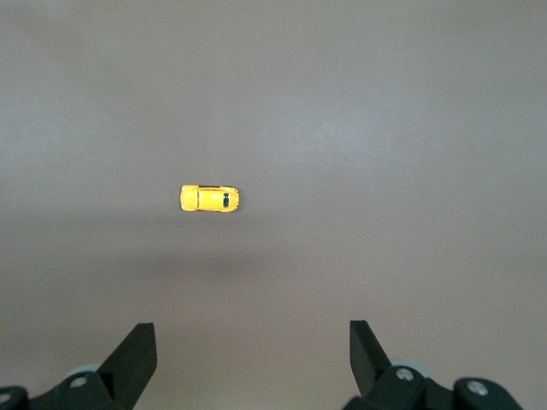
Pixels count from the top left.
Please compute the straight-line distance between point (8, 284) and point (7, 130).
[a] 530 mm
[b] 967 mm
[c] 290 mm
c

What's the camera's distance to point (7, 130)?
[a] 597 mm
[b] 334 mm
a

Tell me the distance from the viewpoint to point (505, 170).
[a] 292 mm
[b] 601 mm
b

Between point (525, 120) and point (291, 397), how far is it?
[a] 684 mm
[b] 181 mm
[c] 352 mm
a

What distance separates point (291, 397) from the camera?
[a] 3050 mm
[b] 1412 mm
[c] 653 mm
c

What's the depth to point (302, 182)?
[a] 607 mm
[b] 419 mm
a

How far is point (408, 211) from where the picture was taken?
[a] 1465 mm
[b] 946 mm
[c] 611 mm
c

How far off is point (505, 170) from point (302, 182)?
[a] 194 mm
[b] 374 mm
b

